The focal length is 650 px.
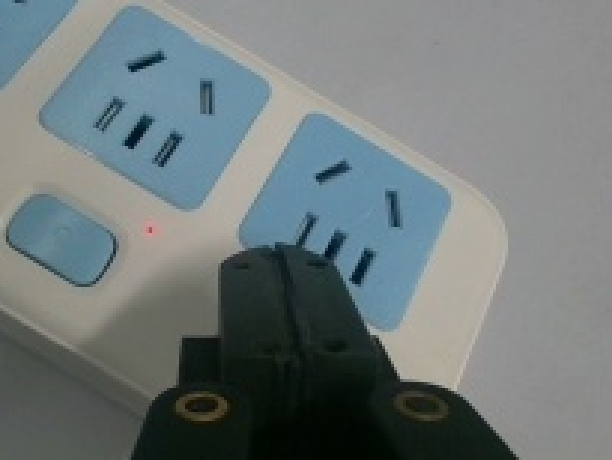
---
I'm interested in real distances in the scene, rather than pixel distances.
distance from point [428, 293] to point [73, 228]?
about 2.6in

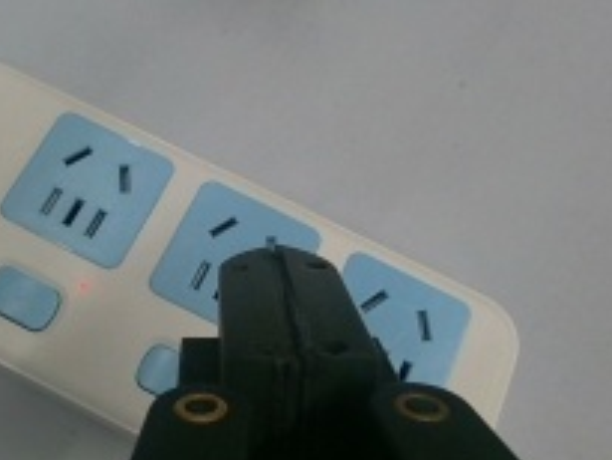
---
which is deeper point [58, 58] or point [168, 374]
point [58, 58]

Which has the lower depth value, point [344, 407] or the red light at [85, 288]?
point [344, 407]

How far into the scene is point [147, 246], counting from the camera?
about 6.3in

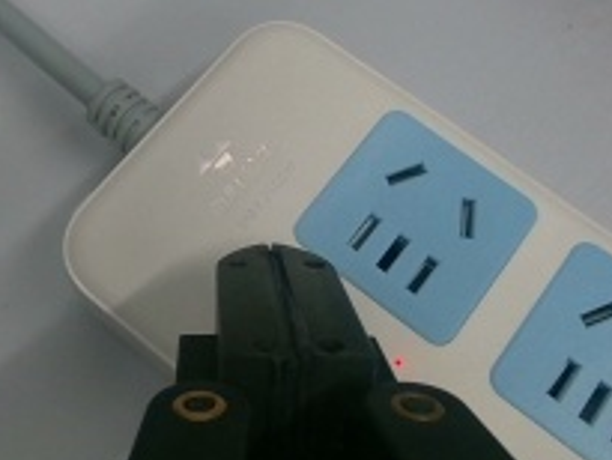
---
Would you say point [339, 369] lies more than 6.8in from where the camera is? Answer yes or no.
no

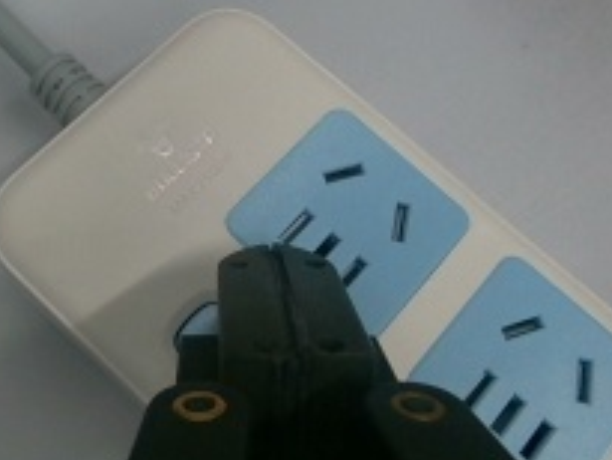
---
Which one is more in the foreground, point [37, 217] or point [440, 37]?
point [37, 217]

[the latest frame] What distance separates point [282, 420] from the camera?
about 3.0in

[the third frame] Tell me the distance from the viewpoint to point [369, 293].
about 4.6in

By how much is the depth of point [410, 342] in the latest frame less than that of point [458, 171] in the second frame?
4.1in

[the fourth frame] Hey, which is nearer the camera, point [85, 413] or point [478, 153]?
point [85, 413]

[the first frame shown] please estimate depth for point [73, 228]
about 4.3in

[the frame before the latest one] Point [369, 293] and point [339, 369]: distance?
about 1.6in

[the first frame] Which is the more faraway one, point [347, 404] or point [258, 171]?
point [258, 171]

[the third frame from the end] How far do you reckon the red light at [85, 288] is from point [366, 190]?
about 3.8in

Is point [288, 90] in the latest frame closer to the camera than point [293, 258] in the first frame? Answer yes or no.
no

